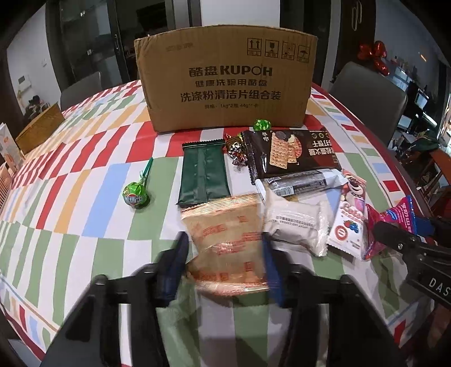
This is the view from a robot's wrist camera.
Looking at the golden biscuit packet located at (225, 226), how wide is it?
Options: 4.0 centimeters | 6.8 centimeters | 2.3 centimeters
4.0 centimeters
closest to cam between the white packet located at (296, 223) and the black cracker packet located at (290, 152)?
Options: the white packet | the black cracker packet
the white packet
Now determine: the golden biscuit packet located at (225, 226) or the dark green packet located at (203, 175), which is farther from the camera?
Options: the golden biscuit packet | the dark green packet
the dark green packet
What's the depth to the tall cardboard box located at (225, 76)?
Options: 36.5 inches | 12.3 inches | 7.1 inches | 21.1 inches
7.1 inches
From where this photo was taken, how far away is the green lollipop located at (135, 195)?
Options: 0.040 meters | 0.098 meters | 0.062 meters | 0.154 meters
0.154 meters
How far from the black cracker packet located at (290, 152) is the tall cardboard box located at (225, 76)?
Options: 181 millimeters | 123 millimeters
123 millimeters
